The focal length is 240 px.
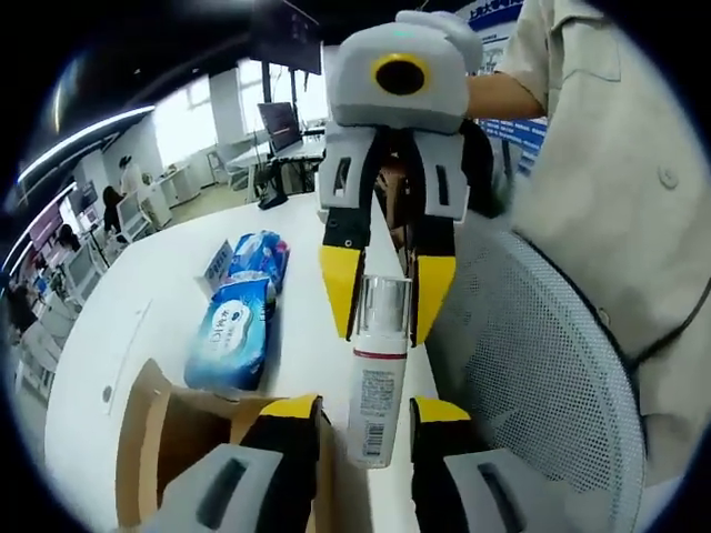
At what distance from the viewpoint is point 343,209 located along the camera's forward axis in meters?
0.117

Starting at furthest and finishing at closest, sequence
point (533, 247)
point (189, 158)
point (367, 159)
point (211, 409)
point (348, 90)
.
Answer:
point (189, 158), point (533, 247), point (211, 409), point (367, 159), point (348, 90)

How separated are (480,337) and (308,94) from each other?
4.391 meters

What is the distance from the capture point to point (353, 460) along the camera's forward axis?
0.373ft

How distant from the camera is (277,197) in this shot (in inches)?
25.54

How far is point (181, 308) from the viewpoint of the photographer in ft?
1.170

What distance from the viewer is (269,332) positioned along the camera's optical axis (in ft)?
1.042

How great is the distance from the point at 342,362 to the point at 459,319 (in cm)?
15.9

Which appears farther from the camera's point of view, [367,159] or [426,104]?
[367,159]

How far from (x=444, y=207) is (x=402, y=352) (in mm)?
81

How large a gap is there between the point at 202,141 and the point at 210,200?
1482 millimetres

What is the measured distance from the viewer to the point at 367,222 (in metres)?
0.117

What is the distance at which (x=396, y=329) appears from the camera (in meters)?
0.116

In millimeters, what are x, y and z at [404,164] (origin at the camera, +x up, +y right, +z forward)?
(83, 25, 139)

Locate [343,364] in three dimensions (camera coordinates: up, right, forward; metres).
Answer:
(-0.094, -0.028, 0.278)

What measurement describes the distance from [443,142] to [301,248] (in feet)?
1.300

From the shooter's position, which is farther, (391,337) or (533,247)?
(533,247)

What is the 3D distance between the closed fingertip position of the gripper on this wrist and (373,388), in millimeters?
11

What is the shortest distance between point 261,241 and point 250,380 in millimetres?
248

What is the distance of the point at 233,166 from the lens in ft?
5.479

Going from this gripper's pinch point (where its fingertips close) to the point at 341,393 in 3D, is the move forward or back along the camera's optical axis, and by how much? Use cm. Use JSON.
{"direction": "forward", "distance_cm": 12.7}

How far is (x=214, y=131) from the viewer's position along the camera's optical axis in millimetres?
2897

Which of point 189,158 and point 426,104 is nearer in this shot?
point 426,104

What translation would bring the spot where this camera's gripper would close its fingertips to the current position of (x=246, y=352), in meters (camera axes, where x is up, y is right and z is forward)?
(-0.027, -0.144, 0.126)

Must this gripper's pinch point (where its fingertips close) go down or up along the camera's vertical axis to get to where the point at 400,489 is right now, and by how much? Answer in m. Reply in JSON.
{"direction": "down", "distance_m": 0.148}

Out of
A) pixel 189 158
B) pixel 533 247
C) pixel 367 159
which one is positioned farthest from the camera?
pixel 189 158

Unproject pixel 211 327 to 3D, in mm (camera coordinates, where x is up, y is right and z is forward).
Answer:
(-54, -220, 277)
